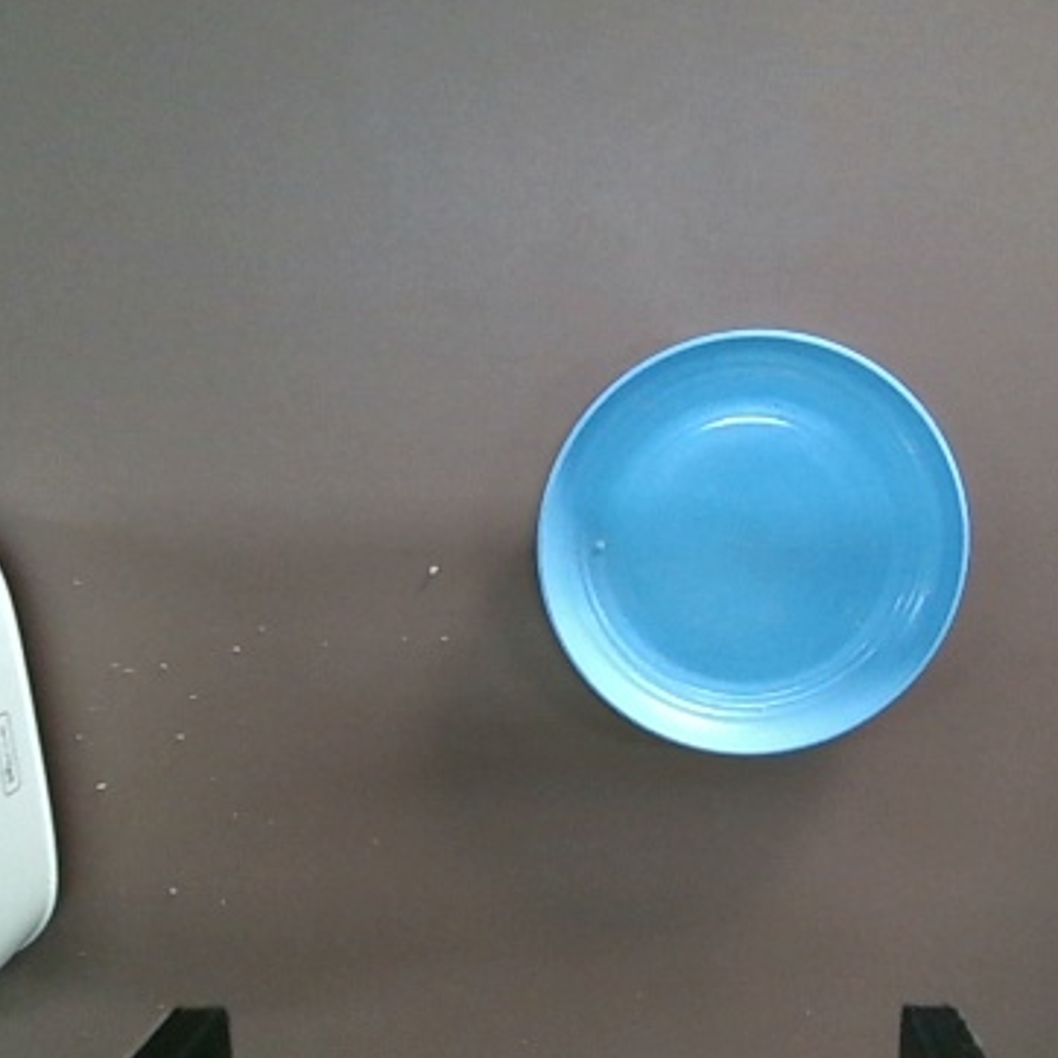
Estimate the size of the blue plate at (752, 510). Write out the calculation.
True size ≈ 19.7 cm
Edge pixels: (539, 542), (968, 542)
Size in the image = 968 − 539 = 429 px
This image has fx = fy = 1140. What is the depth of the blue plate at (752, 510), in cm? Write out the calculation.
Depth = focal length × true size ÷ size in the image = 1140 × 19.7 ÷ 429 = 52.3 cm
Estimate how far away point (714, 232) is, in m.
0.510
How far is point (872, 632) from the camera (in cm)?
53.9
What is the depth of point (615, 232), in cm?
50.8
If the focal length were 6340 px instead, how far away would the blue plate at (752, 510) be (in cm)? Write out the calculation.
Depth = focal length × true size ÷ size in the image = 6340 × 19.7 ÷ 429 = 291.1 cm
